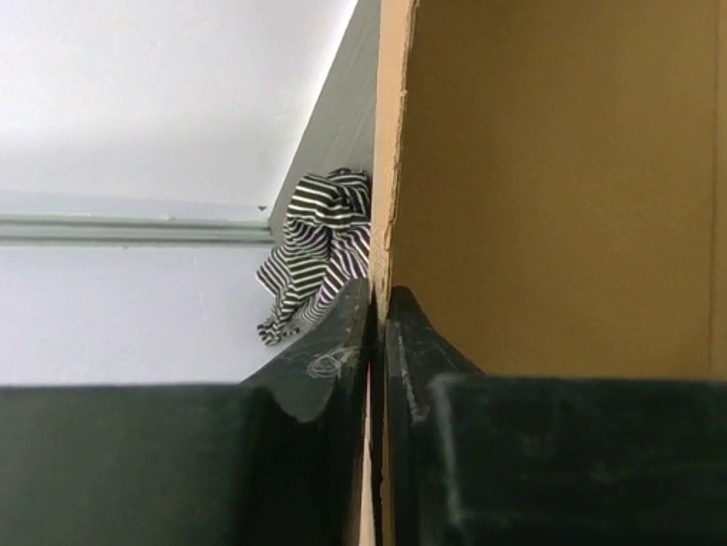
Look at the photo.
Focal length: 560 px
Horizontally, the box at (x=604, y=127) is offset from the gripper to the right.
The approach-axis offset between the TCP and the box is 0.105 m.
